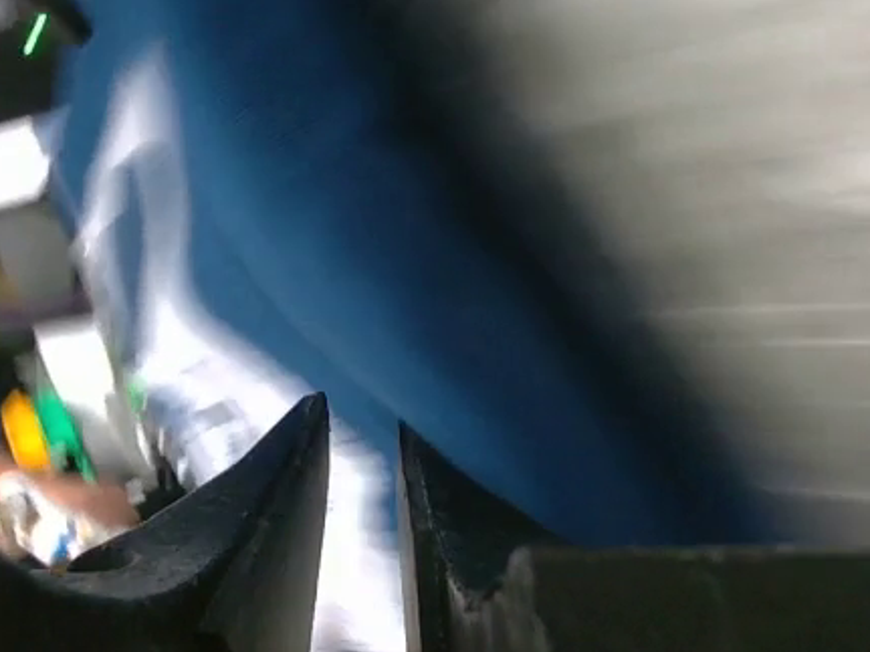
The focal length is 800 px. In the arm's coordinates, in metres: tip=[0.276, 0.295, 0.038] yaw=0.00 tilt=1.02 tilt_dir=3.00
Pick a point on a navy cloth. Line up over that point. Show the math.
Navy cloth: at (336, 257)
Going straight down, the gripper lands at: (477, 359)
Error right in the picture ≈ -0.013 m
Error up in the picture ≈ 0.028 m
Picture right, in the arm's axes = (cos(yaw), sin(yaw)) = (cos(0.00), sin(0.00)) = (1.000, 0.000)
Picture up, in the arm's axes = (-sin(yaw), cos(yaw)) = (0.000, 1.000)
Move = error right × picture right + error up × picture up = -0.013 × (1.000, 0.000) + 0.028 × (0.000, 1.000) = (-0.013, 0.028) m
Target = tip + move = (0.276, 0.295) + (-0.013, 0.028) = (0.263, 0.323) m
Length of the move = √((-0.013)² + 0.028²) = 0.031 m
Lined up already (within 0.02 m)? 0.031 ≥ 0.02, so no
